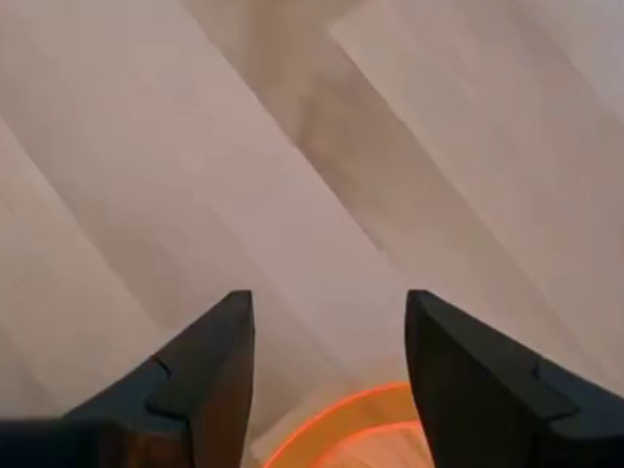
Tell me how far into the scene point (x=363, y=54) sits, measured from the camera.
Approx. 23.6 cm.
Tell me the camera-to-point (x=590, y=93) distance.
Approx. 25.3 cm.
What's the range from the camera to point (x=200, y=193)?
Approx. 21.3 cm.
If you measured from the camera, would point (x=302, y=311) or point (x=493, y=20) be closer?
Point (x=302, y=311).
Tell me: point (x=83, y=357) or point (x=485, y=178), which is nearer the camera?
Point (x=83, y=357).
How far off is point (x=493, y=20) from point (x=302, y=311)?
Approx. 16.5 cm.
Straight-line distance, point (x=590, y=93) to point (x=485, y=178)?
Approx. 7.1 cm.
